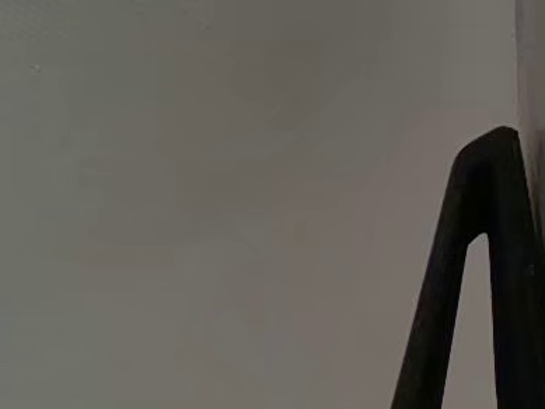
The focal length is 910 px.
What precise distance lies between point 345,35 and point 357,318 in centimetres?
10.0

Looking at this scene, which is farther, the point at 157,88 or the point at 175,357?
the point at 175,357

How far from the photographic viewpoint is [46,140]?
0.20 m

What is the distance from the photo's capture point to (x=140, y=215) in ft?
0.73

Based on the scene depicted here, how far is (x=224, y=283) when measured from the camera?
24.3cm

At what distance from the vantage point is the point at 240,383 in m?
0.28

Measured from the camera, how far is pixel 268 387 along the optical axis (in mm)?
281

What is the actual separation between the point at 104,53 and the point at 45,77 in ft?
0.04

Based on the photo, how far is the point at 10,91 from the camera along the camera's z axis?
0.19 m

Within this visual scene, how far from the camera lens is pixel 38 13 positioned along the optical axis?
0.18 metres

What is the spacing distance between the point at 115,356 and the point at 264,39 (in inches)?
4.49

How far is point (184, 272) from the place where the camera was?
23.9cm

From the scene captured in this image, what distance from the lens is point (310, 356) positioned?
0.27 metres

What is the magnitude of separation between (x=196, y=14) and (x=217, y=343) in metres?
0.11

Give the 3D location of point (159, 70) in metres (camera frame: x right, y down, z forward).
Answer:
(-0.022, -0.027, 0.192)

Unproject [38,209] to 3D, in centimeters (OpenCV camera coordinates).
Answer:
(-5.1, 0.1, 21.9)

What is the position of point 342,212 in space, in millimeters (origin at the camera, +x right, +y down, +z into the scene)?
(18, 2, 227)

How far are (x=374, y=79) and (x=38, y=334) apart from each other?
0.382ft
